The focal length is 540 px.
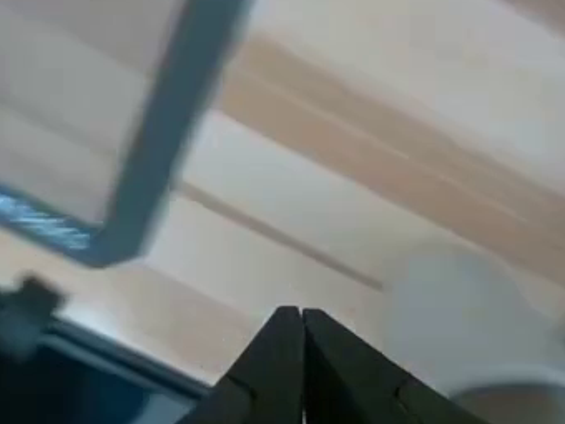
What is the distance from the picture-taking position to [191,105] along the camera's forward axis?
236 millimetres

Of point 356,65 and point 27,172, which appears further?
point 27,172

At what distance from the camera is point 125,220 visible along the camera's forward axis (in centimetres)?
26.0

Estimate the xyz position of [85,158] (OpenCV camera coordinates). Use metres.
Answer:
(-0.093, -0.025, 0.250)

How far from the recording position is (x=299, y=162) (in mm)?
243

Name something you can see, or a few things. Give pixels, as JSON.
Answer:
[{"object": "white cup", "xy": [499, 335]}]

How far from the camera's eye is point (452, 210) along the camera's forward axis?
246mm

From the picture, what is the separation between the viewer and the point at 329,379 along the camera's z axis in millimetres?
78

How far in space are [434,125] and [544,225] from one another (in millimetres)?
68

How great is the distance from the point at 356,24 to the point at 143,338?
18.9 centimetres

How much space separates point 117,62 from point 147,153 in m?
0.042

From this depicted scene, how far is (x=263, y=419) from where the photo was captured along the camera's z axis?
0.200 feet

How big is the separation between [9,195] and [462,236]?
0.219 m

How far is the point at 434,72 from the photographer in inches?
8.81

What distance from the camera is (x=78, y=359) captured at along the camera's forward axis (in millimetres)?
294

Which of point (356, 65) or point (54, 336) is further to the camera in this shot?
point (54, 336)

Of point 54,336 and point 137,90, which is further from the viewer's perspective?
point 54,336

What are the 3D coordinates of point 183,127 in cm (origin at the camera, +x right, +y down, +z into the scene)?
(-4.4, -3.8, 24.0)
